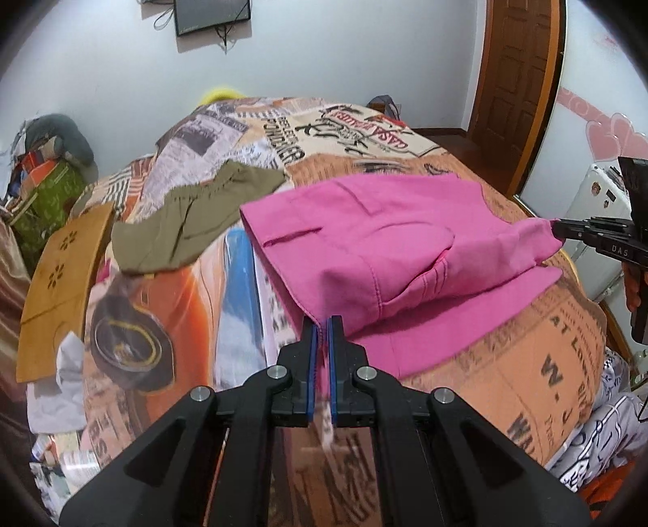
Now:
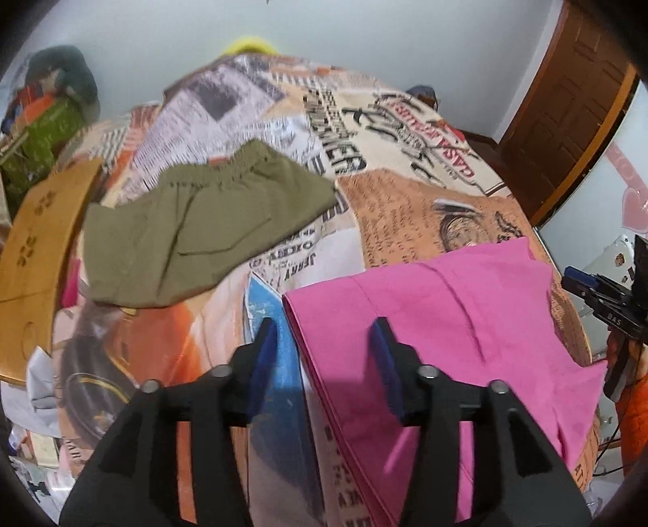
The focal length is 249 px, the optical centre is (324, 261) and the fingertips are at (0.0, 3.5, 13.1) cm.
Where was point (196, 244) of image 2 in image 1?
[195, 229]
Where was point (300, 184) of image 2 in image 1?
[262, 179]
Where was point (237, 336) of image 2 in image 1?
[220, 261]
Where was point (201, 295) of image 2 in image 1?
[199, 255]
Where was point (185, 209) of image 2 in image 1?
[186, 212]
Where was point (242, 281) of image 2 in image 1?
[225, 234]
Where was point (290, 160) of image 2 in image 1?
[256, 167]
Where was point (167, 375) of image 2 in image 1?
[174, 303]
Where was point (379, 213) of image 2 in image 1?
[309, 175]
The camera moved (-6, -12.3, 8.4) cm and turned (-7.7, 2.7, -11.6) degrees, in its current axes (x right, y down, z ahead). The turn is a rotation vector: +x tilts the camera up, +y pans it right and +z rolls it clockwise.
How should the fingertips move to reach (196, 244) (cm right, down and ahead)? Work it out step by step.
Same point in image 1: (195, 229)
Lens distortion: too large to triangulate
Depth by eye ≈ 25.8 cm
Right of the camera ≈ -14.7 cm
Down from the camera ≈ -2.0 cm
Offset = (right, down, depth) − fingertips = (-14.7, -2.0, 25.8) − (0.0, 3.5, 13.1) = (-14.7, -5.5, 12.7) cm
Between the fingers? no
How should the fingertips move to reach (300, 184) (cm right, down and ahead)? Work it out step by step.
Same point in image 1: (262, 179)
Lens distortion: too large to triangulate
Depth by eye ≈ 28.9 cm
Right of the camera ≈ -3.0 cm
Down from the camera ≈ -9.3 cm
Offset = (right, down, depth) − fingertips = (-3.0, -9.3, 28.9) − (0.0, 3.5, 13.1) = (-3.0, -12.8, 15.8) cm
Between the fingers? no
